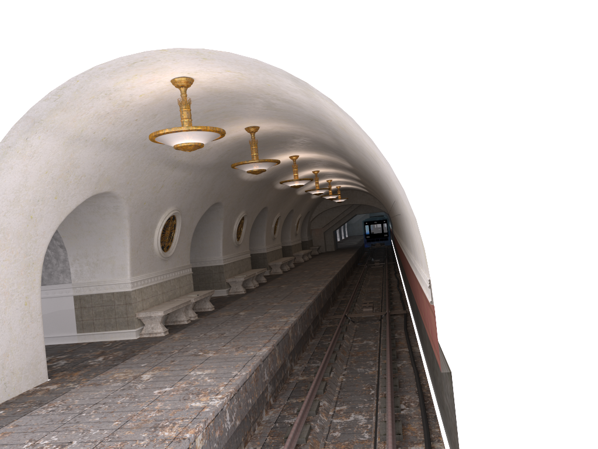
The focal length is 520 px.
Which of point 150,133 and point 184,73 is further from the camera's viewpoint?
point 150,133

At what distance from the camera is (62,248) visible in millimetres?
10603

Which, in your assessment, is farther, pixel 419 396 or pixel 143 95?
pixel 419 396

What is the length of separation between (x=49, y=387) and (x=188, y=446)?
3475 millimetres

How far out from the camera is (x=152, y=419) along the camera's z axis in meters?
5.59

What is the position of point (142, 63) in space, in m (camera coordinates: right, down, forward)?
(-1.84, -1.89, 6.08)

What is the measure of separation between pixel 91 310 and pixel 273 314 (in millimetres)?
3843

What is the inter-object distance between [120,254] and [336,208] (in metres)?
25.6

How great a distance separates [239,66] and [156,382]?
4.29 meters

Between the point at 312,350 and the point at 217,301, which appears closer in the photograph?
the point at 312,350

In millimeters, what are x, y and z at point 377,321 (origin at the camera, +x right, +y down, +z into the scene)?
(2350, 2909, 15493)

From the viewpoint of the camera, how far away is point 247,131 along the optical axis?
1045cm

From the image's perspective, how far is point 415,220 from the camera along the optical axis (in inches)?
217

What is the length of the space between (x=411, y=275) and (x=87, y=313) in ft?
21.9

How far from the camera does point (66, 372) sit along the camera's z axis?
26.8 feet

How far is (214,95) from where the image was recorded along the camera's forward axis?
25.5 ft

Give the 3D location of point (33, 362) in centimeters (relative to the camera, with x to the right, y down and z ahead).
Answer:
(-384, 199, 749)

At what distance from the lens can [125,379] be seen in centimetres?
739

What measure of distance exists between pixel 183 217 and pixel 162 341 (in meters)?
3.80

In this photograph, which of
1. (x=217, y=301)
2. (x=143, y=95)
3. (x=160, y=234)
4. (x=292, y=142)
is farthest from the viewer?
(x=217, y=301)

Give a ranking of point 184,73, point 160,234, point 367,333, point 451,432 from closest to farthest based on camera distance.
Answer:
point 451,432, point 184,73, point 160,234, point 367,333

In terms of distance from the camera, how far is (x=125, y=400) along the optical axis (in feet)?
20.9

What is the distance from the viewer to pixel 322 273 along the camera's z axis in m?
20.5
